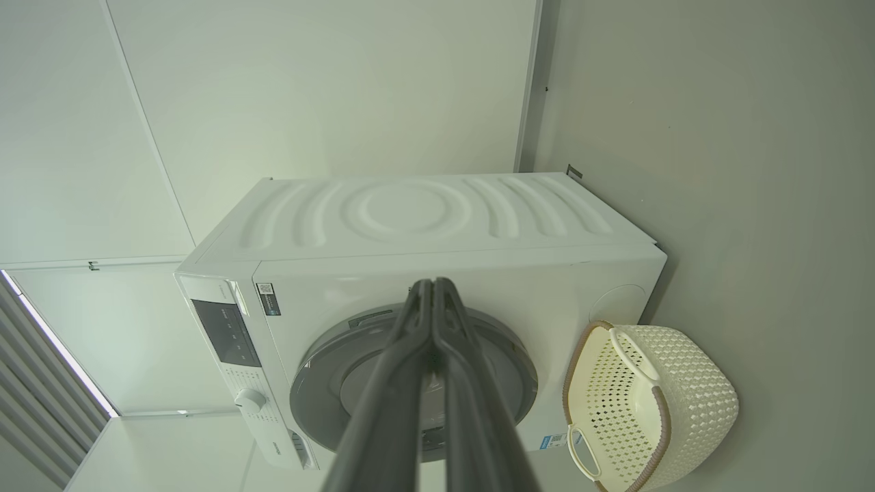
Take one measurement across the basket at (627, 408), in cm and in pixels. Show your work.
Physical size ≈ 30.8 cm
Endpoints: (563, 402), (734, 418)
Apparent size = √((734 − 563)² + (418 − 402)²) = 172 px
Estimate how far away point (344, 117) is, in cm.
102.5
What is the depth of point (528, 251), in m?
0.56
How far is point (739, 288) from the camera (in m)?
0.47
